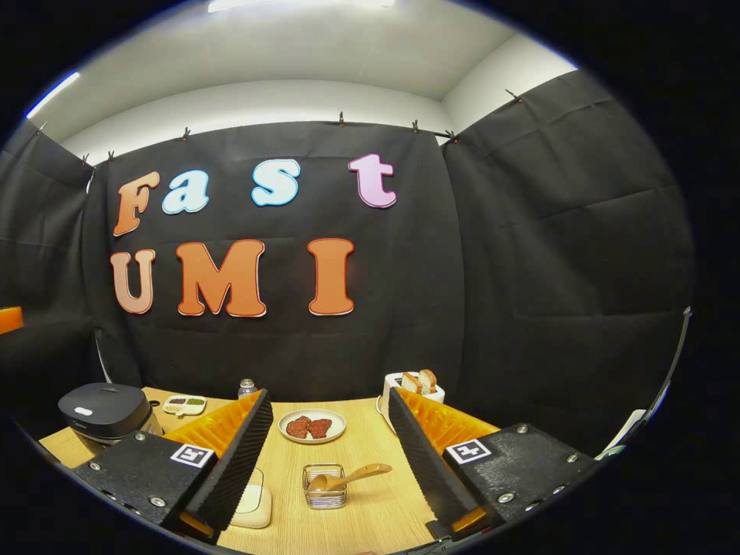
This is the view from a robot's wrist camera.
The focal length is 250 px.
* **camera-to-small bottle at (247, 387) distance:** 55.5 cm
* **camera-to-condiment dish at (183, 404) distance:** 57.0 cm
* **camera-to-spot at (378, 105) distance:** 108.0 cm
* **camera-to-spot at (428, 341) distance:** 98.2 cm
* **camera-to-spot at (210, 224) distance:** 77.8 cm
* **camera-to-spot at (459, 259) distance:** 104.2 cm
* **measured depth of the spot at (214, 253):** 77.5 cm
* **range the condiment dish at (183, 404) to the small bottle at (247, 387):** 35.1 cm
